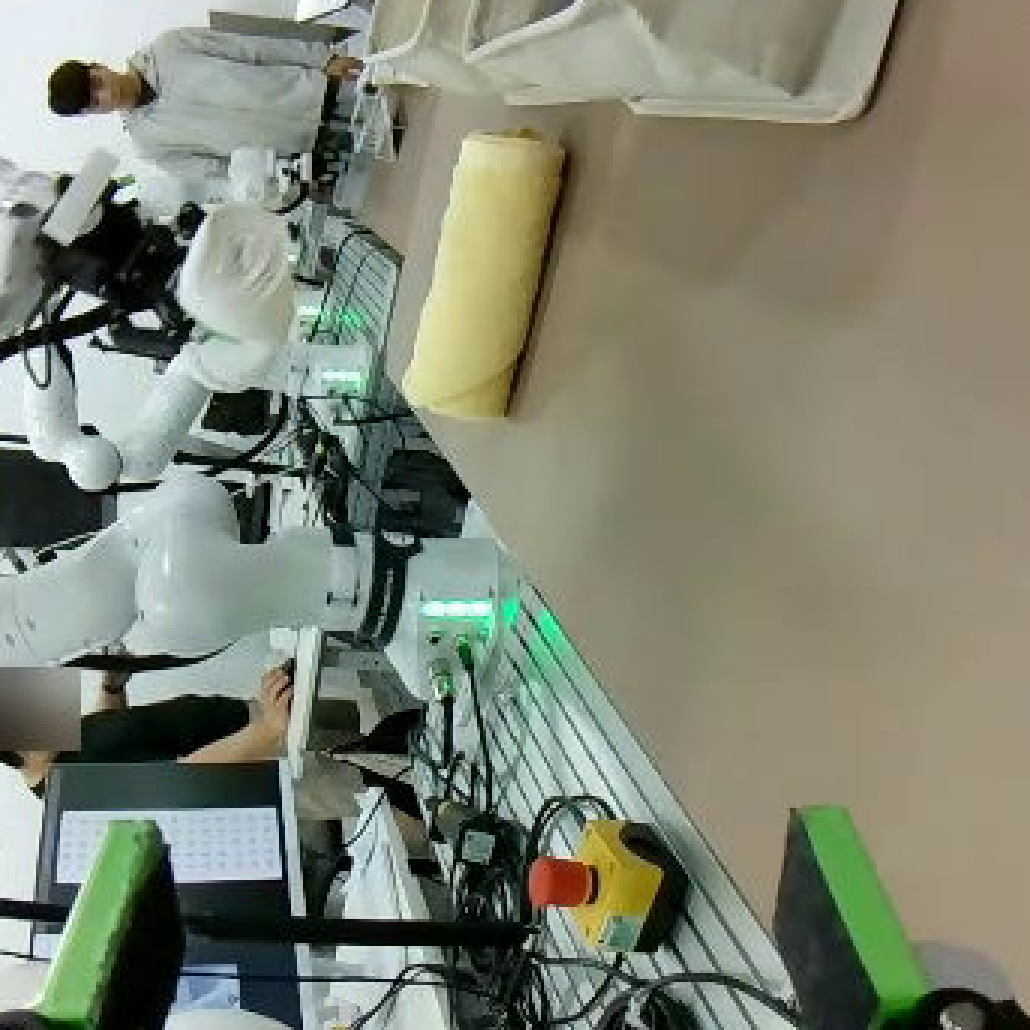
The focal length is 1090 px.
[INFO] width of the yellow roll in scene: 7.7cm.
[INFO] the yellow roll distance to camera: 75.6cm.
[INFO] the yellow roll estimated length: 21.4cm.
